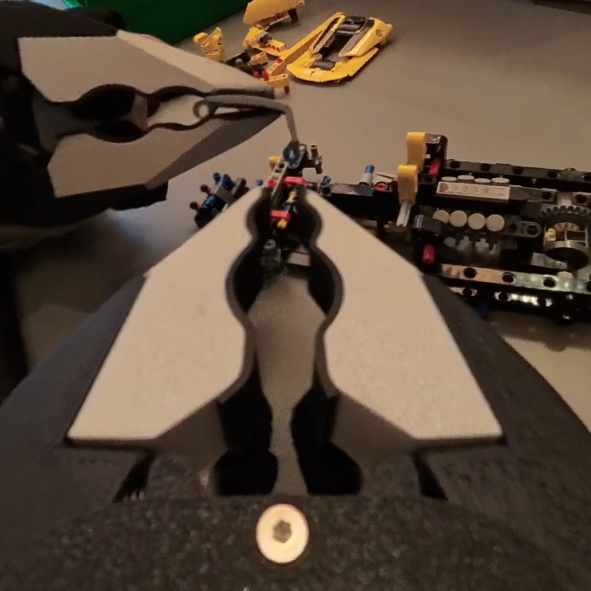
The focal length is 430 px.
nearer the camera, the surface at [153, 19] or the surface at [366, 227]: The surface at [366, 227].
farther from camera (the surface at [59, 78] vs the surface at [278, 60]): The surface at [278, 60].
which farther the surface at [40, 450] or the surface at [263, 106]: The surface at [263, 106].
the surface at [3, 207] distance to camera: 0.182 metres.
